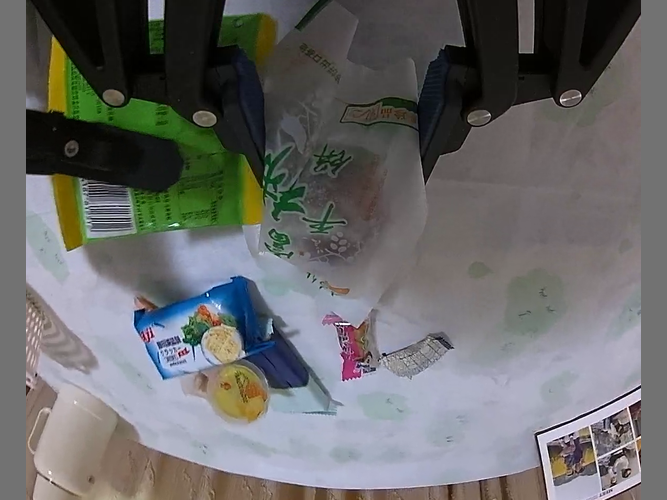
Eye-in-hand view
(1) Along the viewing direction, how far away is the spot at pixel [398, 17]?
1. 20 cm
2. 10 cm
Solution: 2
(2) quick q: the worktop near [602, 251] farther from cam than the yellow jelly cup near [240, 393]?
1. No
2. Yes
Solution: 1
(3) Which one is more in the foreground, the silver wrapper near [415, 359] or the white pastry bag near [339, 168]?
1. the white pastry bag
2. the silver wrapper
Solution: 1
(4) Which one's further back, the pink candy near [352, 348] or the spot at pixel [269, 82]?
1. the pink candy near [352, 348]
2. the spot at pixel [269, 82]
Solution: 1
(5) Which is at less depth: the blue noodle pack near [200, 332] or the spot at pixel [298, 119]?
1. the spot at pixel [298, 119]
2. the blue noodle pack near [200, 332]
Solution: 1
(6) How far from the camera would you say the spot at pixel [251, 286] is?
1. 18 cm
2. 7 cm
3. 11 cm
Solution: 1
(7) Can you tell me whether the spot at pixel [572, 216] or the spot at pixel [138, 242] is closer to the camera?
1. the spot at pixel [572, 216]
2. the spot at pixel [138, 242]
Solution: 1
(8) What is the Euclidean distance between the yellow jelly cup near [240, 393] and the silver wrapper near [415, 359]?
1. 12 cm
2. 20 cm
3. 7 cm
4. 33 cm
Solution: 1
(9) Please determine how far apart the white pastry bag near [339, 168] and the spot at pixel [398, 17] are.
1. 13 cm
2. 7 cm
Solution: 2
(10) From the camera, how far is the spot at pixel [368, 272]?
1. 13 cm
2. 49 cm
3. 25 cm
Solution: 1
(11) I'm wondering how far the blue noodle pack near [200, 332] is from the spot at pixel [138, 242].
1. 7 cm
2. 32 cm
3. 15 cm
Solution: 1
